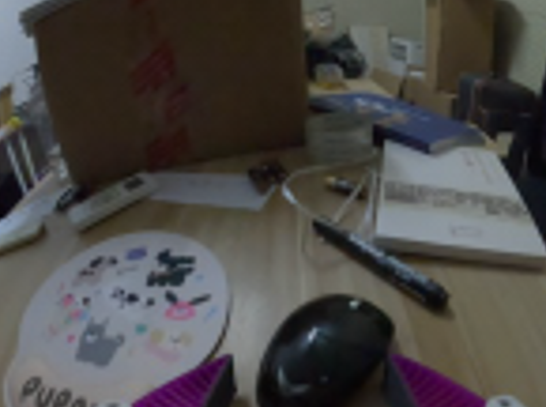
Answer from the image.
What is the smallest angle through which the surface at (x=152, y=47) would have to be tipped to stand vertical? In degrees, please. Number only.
0
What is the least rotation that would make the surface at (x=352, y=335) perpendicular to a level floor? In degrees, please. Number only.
73
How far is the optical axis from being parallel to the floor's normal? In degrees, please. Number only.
59
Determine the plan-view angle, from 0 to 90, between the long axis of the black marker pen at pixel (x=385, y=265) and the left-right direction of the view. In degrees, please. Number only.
54
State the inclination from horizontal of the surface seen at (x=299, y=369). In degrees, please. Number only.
18
